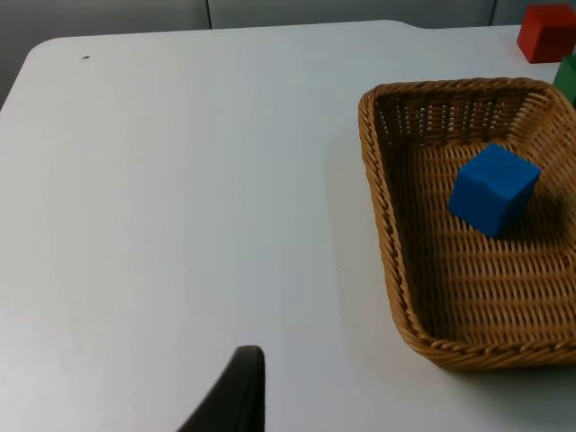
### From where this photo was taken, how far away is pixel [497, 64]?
681 millimetres

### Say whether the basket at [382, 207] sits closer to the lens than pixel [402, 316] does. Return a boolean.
False

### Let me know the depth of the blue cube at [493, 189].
458 millimetres

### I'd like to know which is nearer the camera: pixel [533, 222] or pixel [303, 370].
Pixel [303, 370]

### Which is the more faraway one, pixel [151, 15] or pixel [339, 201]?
Pixel [151, 15]

